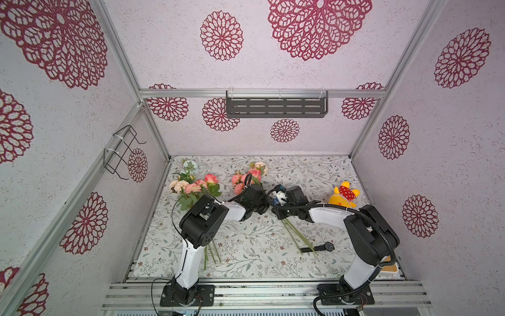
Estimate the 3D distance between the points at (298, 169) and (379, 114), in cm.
50.5
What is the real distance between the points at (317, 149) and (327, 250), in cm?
64.8
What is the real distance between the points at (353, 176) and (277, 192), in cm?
55.2
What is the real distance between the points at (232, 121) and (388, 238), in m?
0.882
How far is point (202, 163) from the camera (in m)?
1.209
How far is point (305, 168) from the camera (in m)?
1.179
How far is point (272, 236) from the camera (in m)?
0.911
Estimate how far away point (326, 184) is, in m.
1.106
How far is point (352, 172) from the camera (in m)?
1.163
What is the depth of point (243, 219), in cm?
75.8
